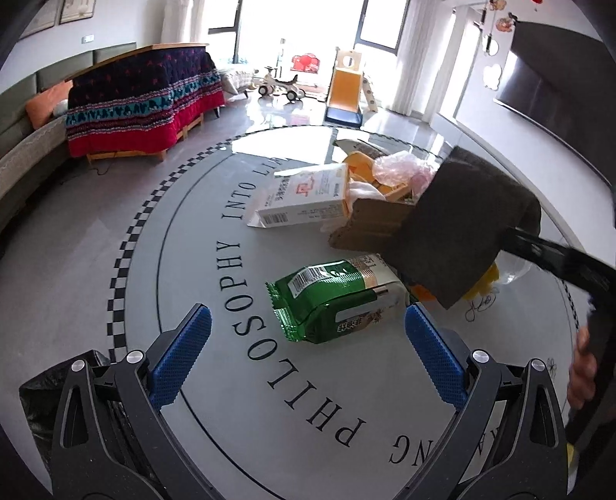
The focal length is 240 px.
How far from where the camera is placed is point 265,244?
23.5 centimetres

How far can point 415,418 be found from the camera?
133 millimetres

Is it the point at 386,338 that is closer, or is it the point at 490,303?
the point at 386,338

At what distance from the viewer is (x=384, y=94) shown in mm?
2855

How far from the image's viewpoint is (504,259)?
0.299m

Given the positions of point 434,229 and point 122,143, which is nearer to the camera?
point 434,229

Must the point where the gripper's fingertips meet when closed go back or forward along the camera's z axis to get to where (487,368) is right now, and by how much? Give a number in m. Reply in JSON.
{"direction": "back", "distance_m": 0.076}

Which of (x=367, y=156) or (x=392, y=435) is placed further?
(x=367, y=156)

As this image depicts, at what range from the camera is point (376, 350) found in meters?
0.174

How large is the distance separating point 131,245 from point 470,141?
2031mm

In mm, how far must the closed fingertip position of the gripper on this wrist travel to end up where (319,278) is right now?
29

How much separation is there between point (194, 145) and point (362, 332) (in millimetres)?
1480

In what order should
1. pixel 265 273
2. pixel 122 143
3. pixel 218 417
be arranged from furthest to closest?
pixel 122 143
pixel 265 273
pixel 218 417

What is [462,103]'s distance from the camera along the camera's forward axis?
1.791 m

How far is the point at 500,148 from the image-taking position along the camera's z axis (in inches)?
52.81

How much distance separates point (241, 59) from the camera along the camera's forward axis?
8.507 feet

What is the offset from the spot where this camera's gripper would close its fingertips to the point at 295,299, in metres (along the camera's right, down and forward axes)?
(-0.009, 0.000, 0.022)

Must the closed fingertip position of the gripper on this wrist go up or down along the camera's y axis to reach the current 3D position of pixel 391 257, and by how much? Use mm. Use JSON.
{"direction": "up", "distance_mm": 24}

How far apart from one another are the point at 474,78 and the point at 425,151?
7.177 feet

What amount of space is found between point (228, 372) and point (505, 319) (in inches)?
12.21

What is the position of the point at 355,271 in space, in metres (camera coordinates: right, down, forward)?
(0.033, 0.018, 0.166)

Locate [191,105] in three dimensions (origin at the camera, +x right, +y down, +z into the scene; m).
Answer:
(-0.754, -0.903, 1.202)

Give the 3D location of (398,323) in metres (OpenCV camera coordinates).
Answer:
(0.079, 0.069, 0.195)

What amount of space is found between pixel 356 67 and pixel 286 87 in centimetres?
101.4

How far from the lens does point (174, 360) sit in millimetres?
70

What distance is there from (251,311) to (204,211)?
0.138 metres

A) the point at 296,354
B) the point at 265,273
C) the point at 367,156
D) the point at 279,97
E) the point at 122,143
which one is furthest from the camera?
the point at 279,97
